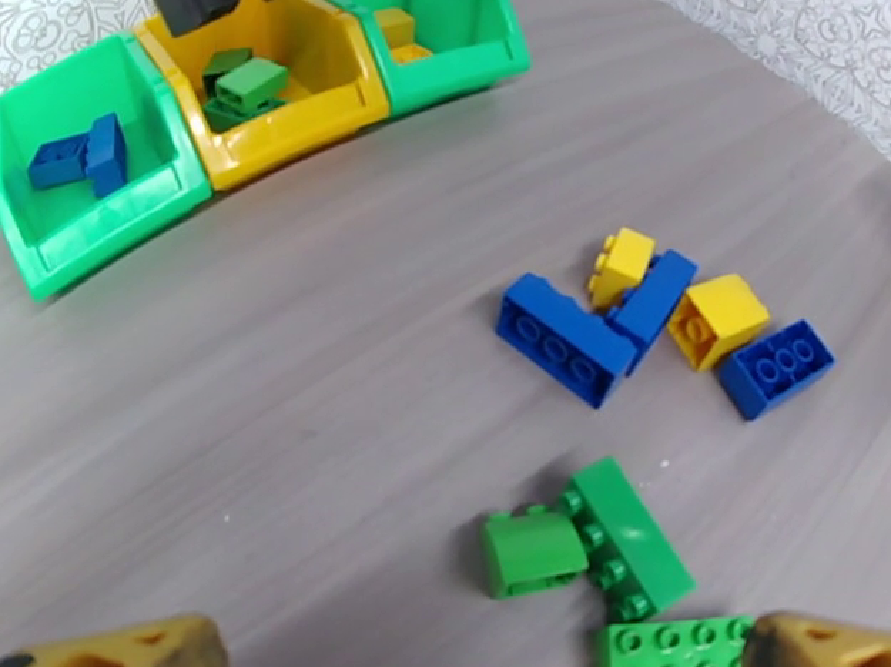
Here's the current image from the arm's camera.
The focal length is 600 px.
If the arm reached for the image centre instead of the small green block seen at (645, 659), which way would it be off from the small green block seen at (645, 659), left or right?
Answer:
left
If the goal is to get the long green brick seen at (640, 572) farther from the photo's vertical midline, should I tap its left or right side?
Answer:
left
